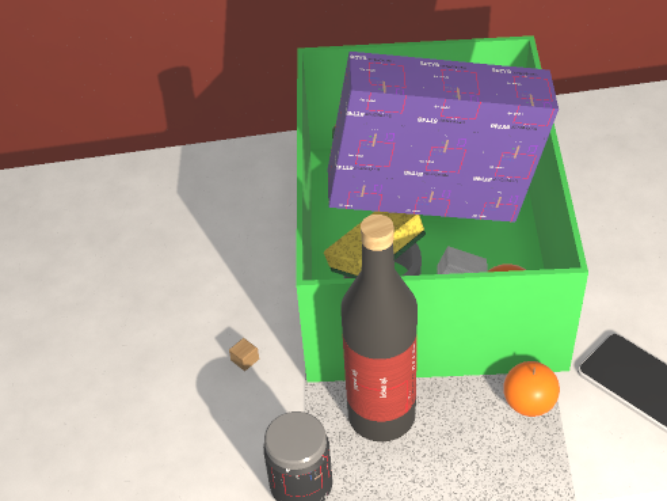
Query: Is it the case that the cube @ (x=244, y=355) lies farther from the camera than the bottle @ (x=380, y=340)?
A) No
B) Yes
Result: B
Query: Say the depth of the box @ (x=438, y=136).
A) 45.9 inches
B) 23.6 inches
Result: A
Query: Please report the distance between the lens and the spot at (x=450, y=245).
A) 104.6 inches
B) 54.4 inches
C) 201.1 inches
Result: B
Query: Which is more close to camera, the spot at (x=107, y=375) or the jar @ (x=297, y=460)?
A) the jar @ (x=297, y=460)
B) the spot at (x=107, y=375)
Result: A
Query: How far away does the spot at (x=449, y=327) sit from the point where this was shot?
A) 101.4 inches
B) 46.6 inches
C) 31.6 inches
D) 68.7 inches
Result: B
